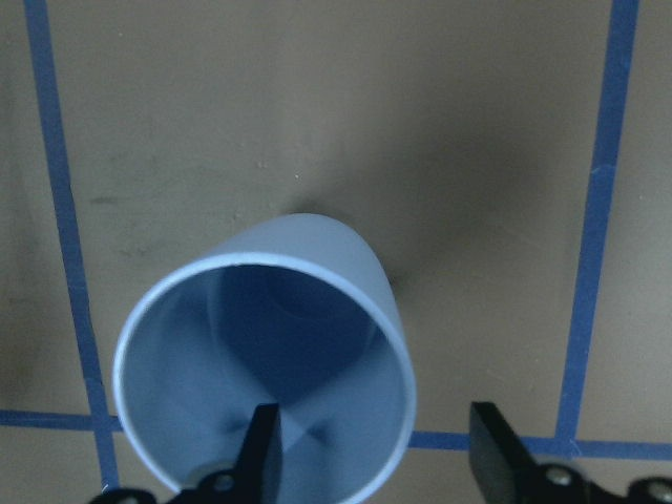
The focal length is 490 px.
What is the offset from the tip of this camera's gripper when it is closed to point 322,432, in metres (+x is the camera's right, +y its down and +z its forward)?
(-0.017, 0.002, 0.002)

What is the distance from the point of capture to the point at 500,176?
0.204 meters

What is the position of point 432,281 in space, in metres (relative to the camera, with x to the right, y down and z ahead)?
(0.042, 0.013, 0.219)

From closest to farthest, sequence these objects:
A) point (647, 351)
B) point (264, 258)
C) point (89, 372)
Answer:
1. point (264, 258)
2. point (647, 351)
3. point (89, 372)

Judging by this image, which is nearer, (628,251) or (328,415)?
(328,415)

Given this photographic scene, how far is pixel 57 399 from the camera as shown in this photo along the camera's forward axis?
10.06 inches

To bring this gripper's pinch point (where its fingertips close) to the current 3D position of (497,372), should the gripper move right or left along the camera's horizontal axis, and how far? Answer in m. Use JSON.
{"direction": "right", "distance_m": 0.063}

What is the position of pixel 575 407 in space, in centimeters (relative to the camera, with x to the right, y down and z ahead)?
(11.3, 7.4, 23.1)

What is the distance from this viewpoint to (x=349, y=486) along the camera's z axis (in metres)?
0.133

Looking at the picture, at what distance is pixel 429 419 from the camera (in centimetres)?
23.9

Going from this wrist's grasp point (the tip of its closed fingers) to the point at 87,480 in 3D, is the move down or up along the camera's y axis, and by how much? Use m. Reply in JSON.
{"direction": "down", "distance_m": 0.069}

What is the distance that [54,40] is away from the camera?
204 millimetres

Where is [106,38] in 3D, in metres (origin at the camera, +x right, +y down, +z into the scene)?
(-0.096, -0.089, 0.202)

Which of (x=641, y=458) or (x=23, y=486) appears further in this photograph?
(x=23, y=486)

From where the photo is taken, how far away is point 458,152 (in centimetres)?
20.3

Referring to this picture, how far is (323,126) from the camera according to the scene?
20.4 centimetres

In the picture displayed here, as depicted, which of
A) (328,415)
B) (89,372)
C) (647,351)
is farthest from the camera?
(89,372)

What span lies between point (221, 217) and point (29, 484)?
198 millimetres

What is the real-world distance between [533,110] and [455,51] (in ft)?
0.129

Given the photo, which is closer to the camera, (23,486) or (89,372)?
(89,372)

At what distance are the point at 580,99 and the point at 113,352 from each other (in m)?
0.241

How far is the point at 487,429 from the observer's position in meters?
0.134

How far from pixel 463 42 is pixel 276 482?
0.170 m

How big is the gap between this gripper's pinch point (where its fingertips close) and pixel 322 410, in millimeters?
22

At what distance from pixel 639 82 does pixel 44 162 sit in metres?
0.253

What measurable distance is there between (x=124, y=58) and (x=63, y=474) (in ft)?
0.734

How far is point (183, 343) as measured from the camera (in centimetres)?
15.2
